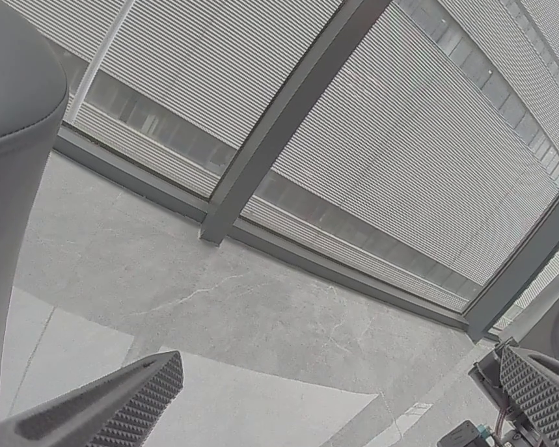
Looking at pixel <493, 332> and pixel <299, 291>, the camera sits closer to pixel <299, 291>.
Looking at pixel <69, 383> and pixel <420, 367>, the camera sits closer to pixel <69, 383>.
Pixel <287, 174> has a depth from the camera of 105.0 cm.
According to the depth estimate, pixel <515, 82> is 98.9 cm from the camera.
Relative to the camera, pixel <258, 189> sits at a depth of 106.0 cm.
